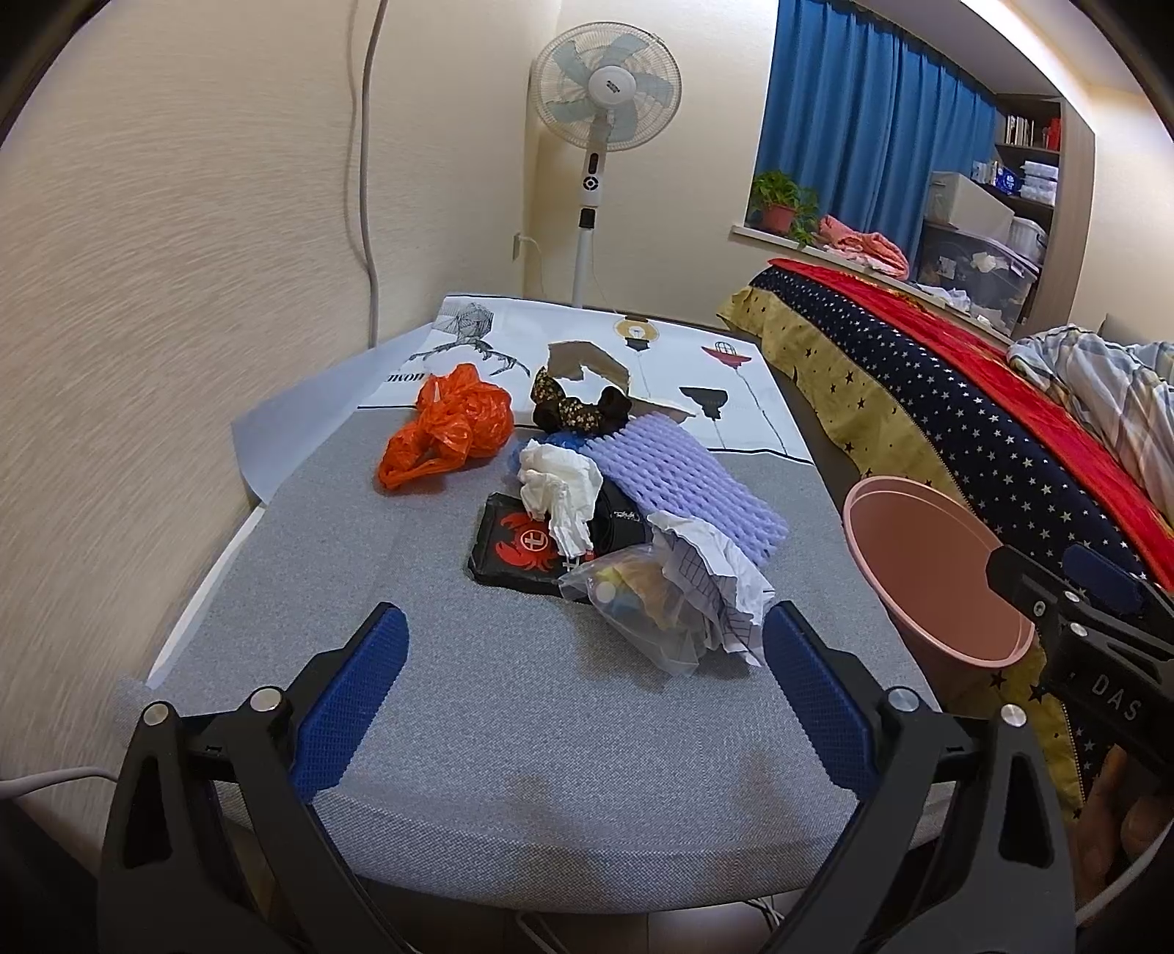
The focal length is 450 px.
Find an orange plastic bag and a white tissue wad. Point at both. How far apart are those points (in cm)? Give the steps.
Orange plastic bag: at (448, 425), depth ≈ 30.0 cm
White tissue wad: at (558, 485), depth ≈ 26.3 cm
Offset across the image ≈ 8.9 cm
Depth offset = 30.0 − 26.3 = 3.7 cm
Distance = √(offset across the image² + depth offset²) = √(8.9² + 3.7²) = 9.6 cm
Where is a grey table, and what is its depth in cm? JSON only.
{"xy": [454, 704], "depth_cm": 19.0}
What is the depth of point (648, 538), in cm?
28.4
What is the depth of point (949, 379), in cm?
44.7
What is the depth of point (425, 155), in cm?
45.9
